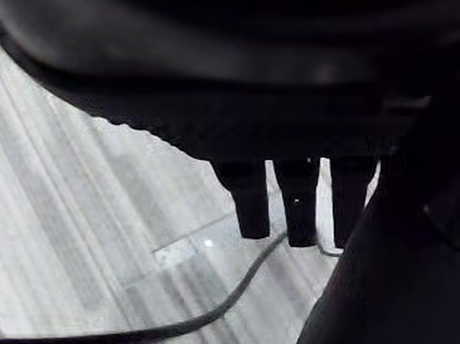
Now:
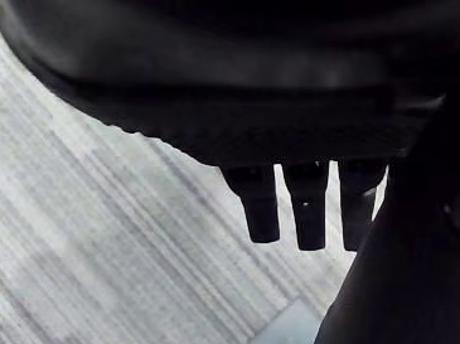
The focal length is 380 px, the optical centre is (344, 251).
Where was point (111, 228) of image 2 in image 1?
hidden
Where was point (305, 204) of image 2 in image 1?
on the gripper
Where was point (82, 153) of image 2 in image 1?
hidden
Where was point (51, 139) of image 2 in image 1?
hidden
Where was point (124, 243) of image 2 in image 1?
hidden
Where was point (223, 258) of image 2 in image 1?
hidden
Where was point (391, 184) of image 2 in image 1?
on the gripper
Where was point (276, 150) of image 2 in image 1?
on the gripper
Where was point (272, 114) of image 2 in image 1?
on the gripper
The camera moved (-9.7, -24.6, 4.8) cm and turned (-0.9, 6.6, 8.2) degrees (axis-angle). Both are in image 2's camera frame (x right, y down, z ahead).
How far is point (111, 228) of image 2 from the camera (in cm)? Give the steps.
Match in image 1: hidden, so can't triangulate
Depth by eye ≈ 58.4 cm
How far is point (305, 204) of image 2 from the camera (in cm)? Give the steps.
Match in image 1: it moves with the camera, so can't triangulate
Depth by eye ≈ 15.5 cm
